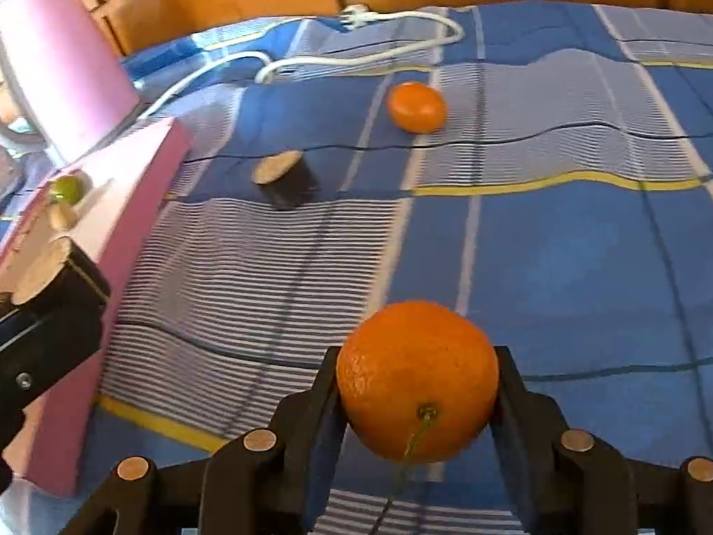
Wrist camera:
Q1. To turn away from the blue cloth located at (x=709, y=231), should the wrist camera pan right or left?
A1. Left.

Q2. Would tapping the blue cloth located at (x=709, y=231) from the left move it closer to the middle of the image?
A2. No.

